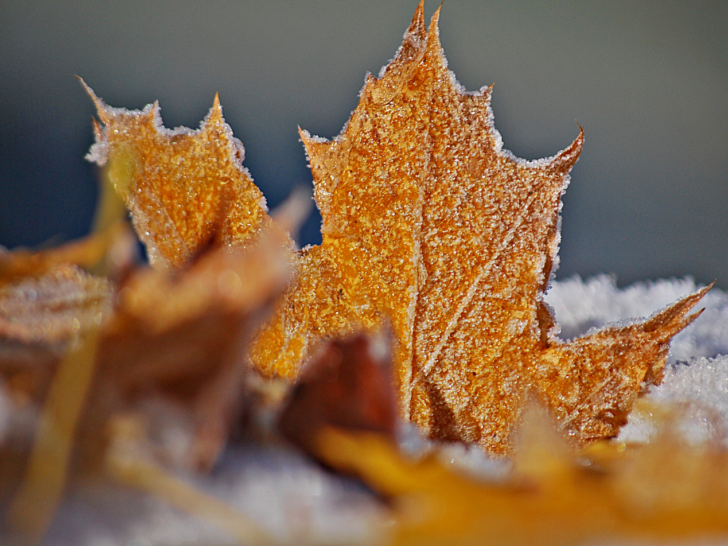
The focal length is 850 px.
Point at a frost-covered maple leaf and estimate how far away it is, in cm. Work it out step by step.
Position in the image: (408, 251)
Edges: (98, 103), (658, 381)
Apparent size = sqrt((658 - 98)**2 + (381 - 103)**2) = 625 px
Physical size ~ 10.0 cm
Depth = focal length * physical size / apparent size = 850 * 10.0 / 625 = 13.6 cm
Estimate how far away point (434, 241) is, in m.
0.14
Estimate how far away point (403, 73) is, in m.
0.14
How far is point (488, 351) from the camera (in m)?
0.14
